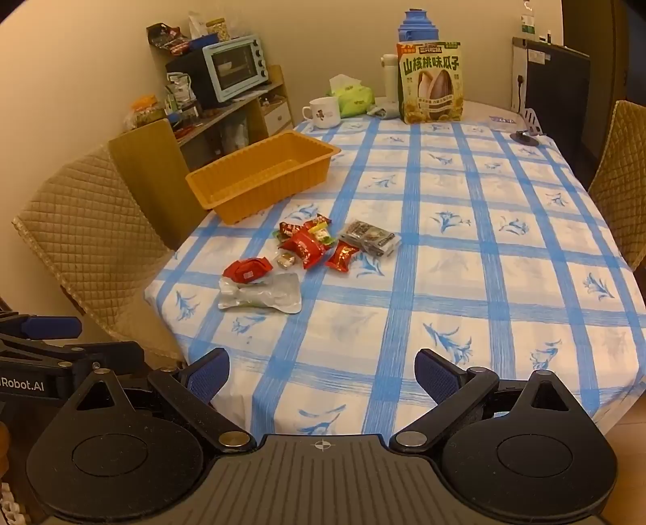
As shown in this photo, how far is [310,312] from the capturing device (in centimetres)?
36.6

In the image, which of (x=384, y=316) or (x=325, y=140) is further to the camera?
(x=325, y=140)

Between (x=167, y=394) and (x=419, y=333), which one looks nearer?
(x=167, y=394)

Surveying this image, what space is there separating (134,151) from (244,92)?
0.674 meters

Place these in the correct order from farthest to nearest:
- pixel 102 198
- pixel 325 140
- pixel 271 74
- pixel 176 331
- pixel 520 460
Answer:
pixel 271 74 → pixel 102 198 → pixel 325 140 → pixel 176 331 → pixel 520 460

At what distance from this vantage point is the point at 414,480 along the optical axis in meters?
0.044

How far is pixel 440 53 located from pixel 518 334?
739mm

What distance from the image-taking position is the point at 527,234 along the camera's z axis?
0.392m

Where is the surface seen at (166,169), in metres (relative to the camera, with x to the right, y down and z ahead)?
(-0.583, -0.412, 0.965)

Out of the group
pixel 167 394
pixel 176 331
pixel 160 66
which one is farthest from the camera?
pixel 160 66

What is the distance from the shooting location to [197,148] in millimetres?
1424

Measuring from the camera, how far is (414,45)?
0.579 m

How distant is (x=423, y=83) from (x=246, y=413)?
2.775 feet

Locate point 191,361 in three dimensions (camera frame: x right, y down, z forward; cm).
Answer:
(-16.7, 10.4, 34.9)

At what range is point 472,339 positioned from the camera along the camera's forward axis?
0.982 feet

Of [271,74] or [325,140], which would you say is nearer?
[325,140]

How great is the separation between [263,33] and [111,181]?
3.742 ft

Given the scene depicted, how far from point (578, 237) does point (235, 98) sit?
1.461 metres

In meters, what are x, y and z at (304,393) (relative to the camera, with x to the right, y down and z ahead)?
(-0.019, 0.117, 0.295)

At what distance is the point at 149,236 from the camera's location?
3.384ft

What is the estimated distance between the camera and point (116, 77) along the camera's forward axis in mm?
850

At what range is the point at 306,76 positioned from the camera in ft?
4.551

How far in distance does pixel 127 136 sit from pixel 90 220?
0.366 m
